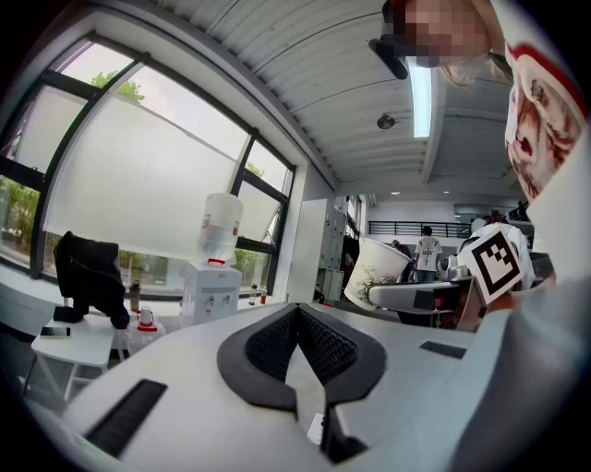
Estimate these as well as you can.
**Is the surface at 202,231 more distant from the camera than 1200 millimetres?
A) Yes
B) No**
B)

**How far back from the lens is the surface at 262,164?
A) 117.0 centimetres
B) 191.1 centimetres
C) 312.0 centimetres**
B)

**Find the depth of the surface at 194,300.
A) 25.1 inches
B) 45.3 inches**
A)

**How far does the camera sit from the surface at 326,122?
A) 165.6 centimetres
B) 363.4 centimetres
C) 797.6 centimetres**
A)

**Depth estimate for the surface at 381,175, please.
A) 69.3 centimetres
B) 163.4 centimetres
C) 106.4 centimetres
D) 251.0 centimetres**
D)

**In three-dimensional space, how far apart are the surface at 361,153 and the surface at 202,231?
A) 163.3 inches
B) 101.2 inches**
B)

